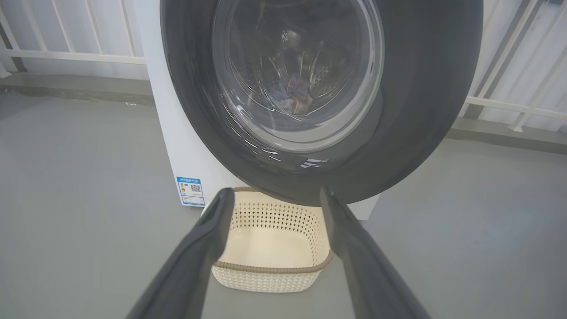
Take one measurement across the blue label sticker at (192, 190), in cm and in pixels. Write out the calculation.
Real size ≈ 6.6 cm
Edges: (180, 193), (202, 189)
Apparent size = sqrt((202 - 180)^2 + (193 - 189)^2) = 22 px
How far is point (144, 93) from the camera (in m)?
1.121
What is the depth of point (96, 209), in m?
0.616
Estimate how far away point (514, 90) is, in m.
1.244
